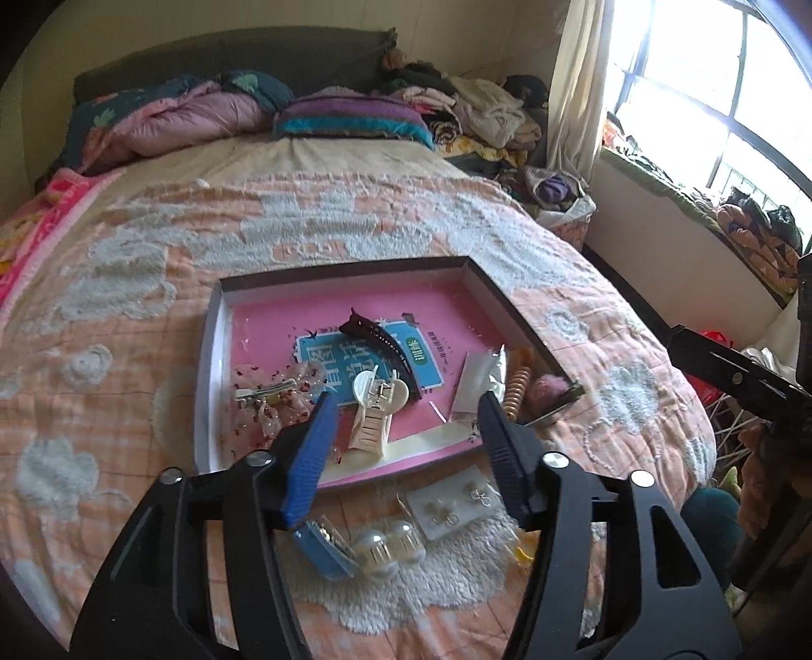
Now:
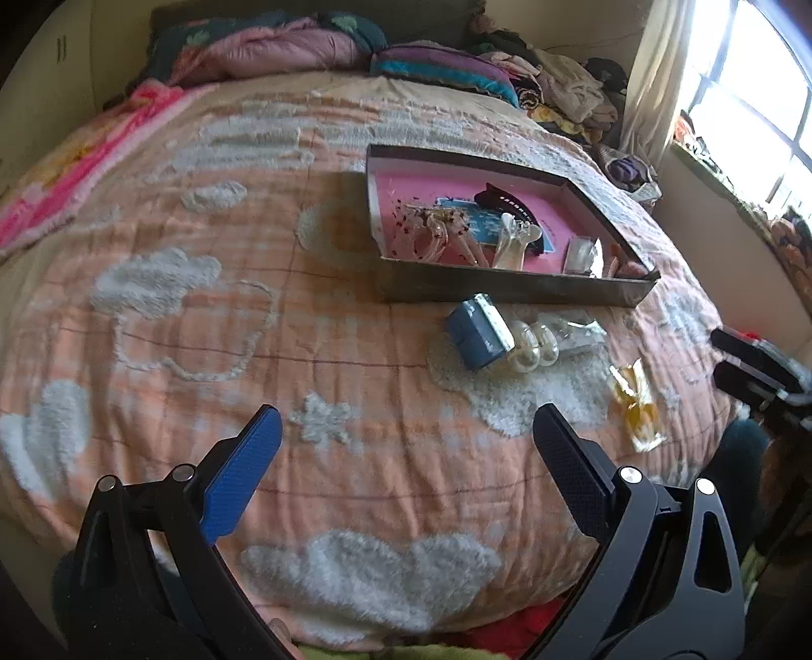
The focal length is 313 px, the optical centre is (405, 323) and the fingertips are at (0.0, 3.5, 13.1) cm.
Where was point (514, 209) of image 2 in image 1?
[385, 345]
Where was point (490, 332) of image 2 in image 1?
[329, 559]
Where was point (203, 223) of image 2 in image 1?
[80, 405]
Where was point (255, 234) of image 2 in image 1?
[119, 427]
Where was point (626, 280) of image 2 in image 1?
[528, 423]
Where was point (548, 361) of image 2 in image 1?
[412, 562]
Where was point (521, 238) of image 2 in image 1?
[381, 408]
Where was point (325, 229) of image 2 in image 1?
[174, 417]
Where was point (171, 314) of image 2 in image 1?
[73, 521]
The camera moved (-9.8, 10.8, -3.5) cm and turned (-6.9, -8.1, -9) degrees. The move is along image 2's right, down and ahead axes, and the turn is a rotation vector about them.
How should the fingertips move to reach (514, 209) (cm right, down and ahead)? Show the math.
In image 1: (385, 345)
Lens distortion: too large to triangulate
Depth by eye ≈ 30.7 cm
Right of the camera ≈ 11.8 cm
Down from the camera ≈ -12.3 cm
Offset = (right, down, depth) - fingertips = (11.8, -12.3, 30.7) - (0.0, 3.5, 13.1) = (11.8, -15.8, 17.6) cm
If I closed now, would that point be between the fingertips? no
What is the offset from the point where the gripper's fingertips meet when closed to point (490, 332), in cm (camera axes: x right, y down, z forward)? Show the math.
In image 1: (329, 559)
Lens distortion: too large to triangulate
Depth by eye ≈ 19.6 cm
Right of the camera ≈ 5.5 cm
Down from the camera ≈ 0.6 cm
Offset = (right, down, depth) - fingertips = (5.5, 0.6, 19.6) - (0.0, 3.5, 13.1) = (5.5, -2.9, 6.5) cm
If I closed now, would that point be between the fingertips? no
